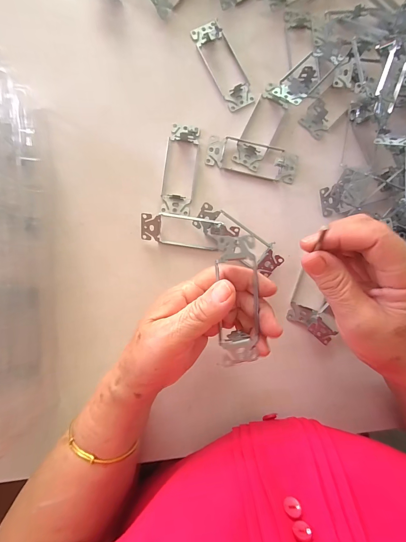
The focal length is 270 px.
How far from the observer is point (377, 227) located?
18.5cm

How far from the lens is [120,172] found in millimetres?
319

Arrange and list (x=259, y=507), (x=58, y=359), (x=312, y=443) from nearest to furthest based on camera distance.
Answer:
(x=259, y=507), (x=312, y=443), (x=58, y=359)

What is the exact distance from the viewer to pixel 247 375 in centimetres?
32.1

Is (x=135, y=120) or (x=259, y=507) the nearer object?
(x=259, y=507)

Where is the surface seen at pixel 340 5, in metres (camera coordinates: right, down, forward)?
(0.167, -0.321, 0.329)

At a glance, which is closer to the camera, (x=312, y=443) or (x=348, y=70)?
(x=312, y=443)

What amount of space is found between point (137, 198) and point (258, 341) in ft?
0.69

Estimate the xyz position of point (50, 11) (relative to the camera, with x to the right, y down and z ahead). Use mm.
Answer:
(-181, -307, 321)

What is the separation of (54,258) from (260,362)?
26.5 cm

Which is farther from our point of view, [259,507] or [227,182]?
[227,182]

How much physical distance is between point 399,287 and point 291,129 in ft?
0.76

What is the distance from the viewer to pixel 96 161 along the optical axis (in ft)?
1.04

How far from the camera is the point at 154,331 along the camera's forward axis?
8.01 inches

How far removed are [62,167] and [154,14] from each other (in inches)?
8.26

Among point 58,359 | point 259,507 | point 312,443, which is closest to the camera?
point 259,507

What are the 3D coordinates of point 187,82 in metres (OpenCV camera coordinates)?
(-0.018, -0.222, 0.320)

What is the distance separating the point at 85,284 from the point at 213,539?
25.1cm

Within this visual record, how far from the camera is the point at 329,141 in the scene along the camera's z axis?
12.77 inches

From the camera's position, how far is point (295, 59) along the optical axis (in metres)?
0.32

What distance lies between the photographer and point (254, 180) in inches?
12.79

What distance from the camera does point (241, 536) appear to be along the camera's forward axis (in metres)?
0.17

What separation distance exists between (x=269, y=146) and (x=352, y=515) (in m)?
0.34
